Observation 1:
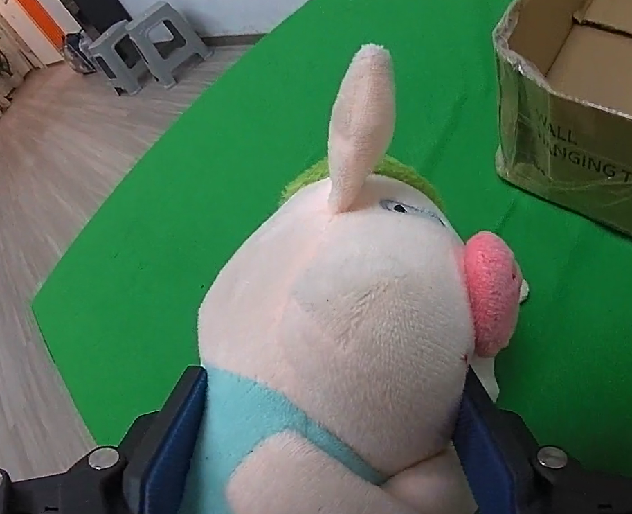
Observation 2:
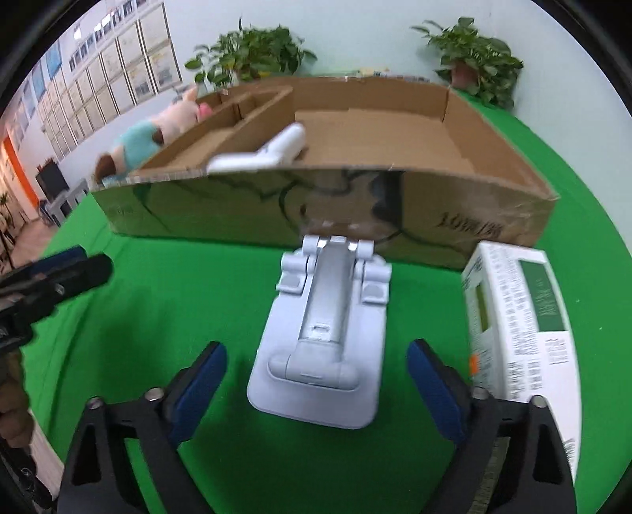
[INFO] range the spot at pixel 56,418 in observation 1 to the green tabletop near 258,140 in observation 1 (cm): 179
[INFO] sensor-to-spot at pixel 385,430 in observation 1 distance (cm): 9
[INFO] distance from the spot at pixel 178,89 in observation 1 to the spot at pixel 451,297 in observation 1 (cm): 290
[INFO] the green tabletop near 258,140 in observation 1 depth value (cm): 34
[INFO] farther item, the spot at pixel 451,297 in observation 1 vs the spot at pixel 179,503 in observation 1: spot at pixel 451,297 in observation 1
